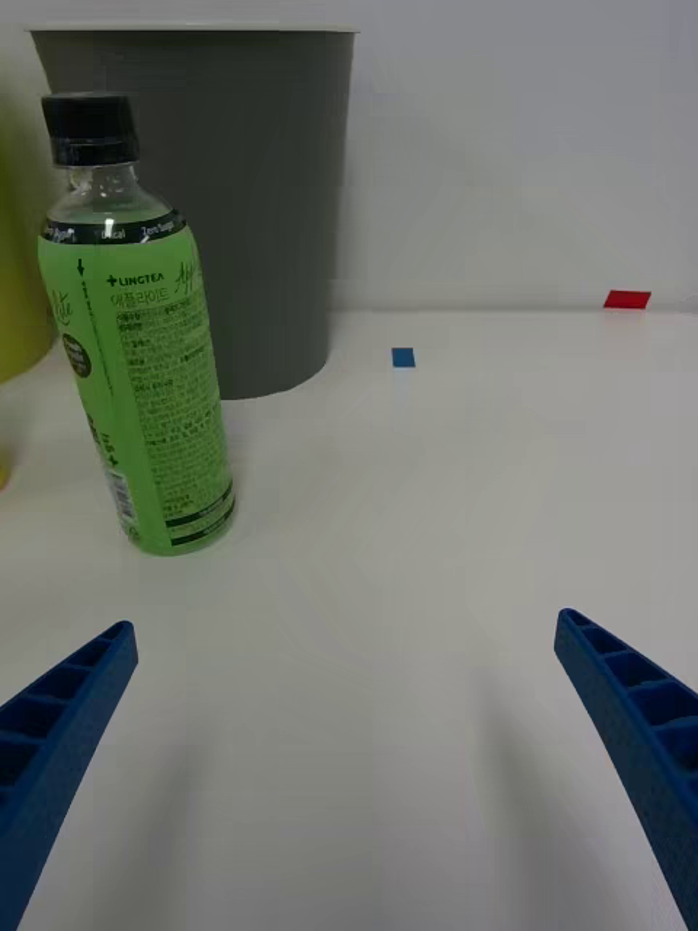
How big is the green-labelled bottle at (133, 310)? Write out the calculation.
Real size ≈ 20.5 cm
Opposite edges: (71, 95), (202, 546)
Size in the image = √((202 − 71)² + (546 − 95)²) = 470 px
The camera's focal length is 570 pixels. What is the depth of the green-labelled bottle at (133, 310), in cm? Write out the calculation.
Distance = focal length × real size / size in the image = 570 × 20.5 / 470 = 24.9 cm
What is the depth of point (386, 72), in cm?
46.5
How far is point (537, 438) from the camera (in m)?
0.40
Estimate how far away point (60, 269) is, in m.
0.21
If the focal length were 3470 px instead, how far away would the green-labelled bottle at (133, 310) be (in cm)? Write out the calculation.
Distance = focal length × real size / size in the image = 3470 × 20.5 / 470 = 151.4 cm
